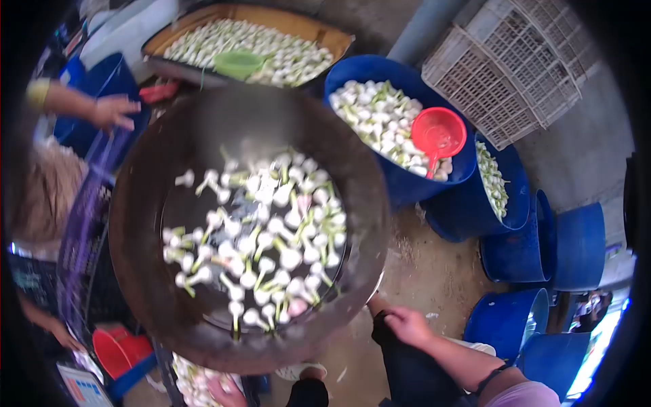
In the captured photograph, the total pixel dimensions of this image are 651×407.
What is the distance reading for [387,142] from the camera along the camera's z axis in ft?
2.41

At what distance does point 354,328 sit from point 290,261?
0.57 meters

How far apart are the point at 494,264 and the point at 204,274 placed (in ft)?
5.16

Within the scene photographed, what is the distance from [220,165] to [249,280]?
1.122ft

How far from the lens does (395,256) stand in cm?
97.5

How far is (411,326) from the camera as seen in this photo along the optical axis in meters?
0.34

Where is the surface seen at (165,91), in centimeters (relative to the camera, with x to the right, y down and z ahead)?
(-91.7, -66.9, 82.3)

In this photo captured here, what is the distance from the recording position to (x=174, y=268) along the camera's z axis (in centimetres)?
47.0

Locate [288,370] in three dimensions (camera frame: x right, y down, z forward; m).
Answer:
(-0.142, 0.704, 0.678)

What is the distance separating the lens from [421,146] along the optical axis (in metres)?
0.75

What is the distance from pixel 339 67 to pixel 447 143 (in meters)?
0.53

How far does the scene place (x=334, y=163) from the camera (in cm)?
59.7

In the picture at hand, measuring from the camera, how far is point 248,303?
0.50 meters

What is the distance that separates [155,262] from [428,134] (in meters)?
1.09

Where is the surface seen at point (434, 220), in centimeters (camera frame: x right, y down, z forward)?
(66.8, 8.3, 110.8)

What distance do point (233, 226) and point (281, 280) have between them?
0.19 m

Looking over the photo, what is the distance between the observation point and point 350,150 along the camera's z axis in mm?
467

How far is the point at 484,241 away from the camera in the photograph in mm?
1076
